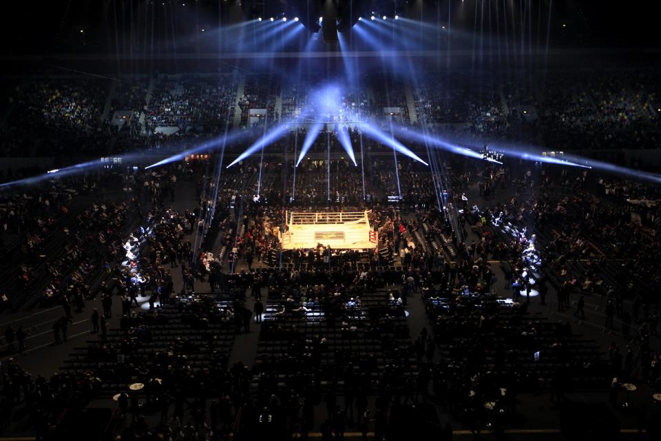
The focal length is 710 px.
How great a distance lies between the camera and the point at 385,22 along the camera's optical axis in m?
56.1

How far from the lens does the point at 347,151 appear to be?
4606cm

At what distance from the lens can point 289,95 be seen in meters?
53.9

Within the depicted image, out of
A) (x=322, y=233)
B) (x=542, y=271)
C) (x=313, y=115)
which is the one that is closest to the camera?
(x=542, y=271)

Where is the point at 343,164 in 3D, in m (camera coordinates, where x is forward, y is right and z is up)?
(44.59, 0.85, 3.54)

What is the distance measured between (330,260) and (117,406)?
12552 millimetres

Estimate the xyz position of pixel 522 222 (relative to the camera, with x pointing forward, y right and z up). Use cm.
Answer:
(3394, 925, -12)

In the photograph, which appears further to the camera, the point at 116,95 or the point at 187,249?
the point at 116,95

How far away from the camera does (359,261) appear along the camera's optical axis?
30.2 meters

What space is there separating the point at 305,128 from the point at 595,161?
1914 cm

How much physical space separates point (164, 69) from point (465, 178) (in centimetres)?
2766

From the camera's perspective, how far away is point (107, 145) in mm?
46781

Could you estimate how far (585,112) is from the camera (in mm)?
50219

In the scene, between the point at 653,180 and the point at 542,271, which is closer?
the point at 542,271

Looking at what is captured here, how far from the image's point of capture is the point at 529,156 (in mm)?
44719

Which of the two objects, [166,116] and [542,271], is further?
[166,116]

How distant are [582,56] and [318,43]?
20380 mm

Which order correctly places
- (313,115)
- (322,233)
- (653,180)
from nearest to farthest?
(322,233) < (653,180) < (313,115)

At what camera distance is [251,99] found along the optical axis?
53344 millimetres

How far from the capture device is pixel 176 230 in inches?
1278

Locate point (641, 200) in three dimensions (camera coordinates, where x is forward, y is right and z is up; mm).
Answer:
(35031, 15419, 973)

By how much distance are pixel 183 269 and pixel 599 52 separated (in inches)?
1570

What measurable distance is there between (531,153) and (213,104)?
919 inches
